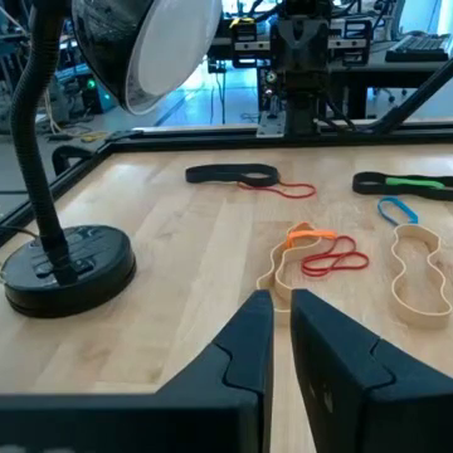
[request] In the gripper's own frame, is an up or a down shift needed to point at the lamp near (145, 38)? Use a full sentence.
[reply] To aim directly at the lamp near (145, 38), the end effector must shift, in its own frame, up.
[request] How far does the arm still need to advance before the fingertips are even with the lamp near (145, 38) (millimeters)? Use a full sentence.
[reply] For the fingertips to be even with the lamp near (145, 38), the arm must advance 180mm.
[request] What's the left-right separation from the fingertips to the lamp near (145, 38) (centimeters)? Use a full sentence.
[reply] The horizontal offset in the image from the tool tip to the lamp near (145, 38) is 6.9cm left.
